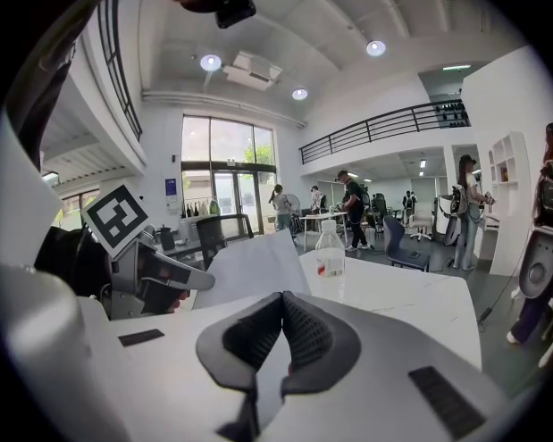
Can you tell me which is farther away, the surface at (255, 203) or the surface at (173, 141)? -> The surface at (255, 203)
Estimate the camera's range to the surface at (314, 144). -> 5.55 meters
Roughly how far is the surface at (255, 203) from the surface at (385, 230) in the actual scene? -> 4.74 meters
